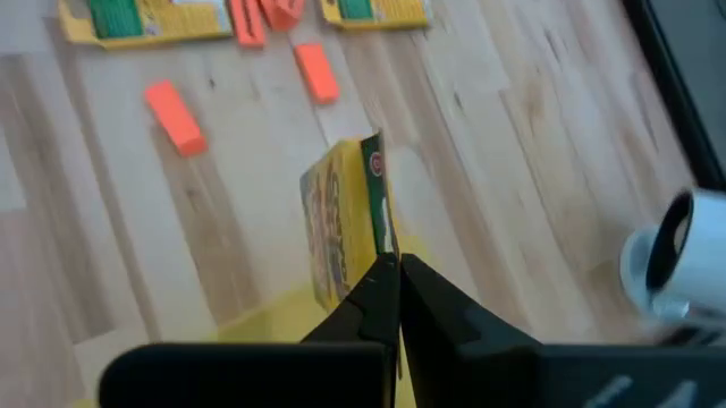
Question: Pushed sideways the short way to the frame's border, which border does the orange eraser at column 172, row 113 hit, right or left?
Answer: left

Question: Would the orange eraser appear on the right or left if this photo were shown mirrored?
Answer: right

